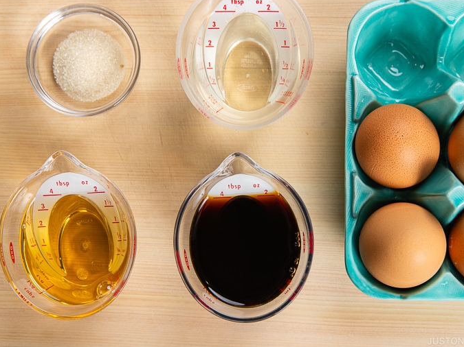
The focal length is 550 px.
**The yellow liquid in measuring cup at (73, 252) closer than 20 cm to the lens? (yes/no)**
no

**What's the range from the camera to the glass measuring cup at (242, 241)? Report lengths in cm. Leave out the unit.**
26.1

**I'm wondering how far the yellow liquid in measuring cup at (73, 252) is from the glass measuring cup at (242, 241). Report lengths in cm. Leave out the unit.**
8.8

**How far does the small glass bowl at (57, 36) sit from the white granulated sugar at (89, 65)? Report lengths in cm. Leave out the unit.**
2.8

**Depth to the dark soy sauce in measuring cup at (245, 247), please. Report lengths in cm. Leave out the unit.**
26.0

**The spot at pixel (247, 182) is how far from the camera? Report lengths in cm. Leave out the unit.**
26.4

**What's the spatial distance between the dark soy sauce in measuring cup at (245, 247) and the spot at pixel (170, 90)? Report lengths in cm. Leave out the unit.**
9.0

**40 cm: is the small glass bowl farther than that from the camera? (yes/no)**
no

